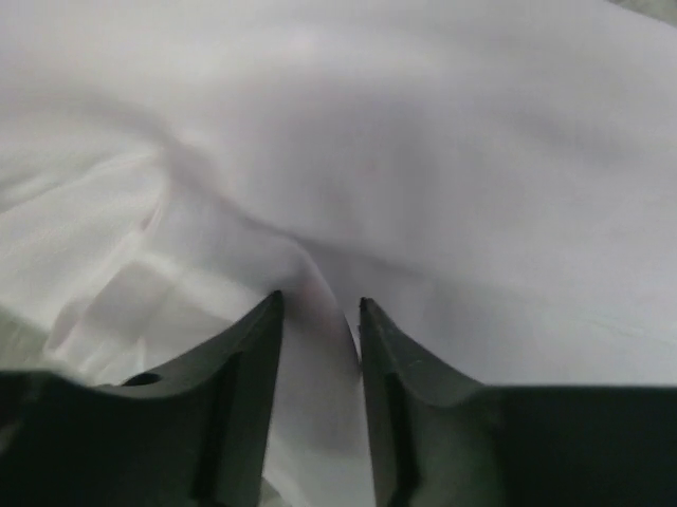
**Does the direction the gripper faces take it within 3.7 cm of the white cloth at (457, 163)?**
No.

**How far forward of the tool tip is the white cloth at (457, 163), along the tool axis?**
3.7 cm.

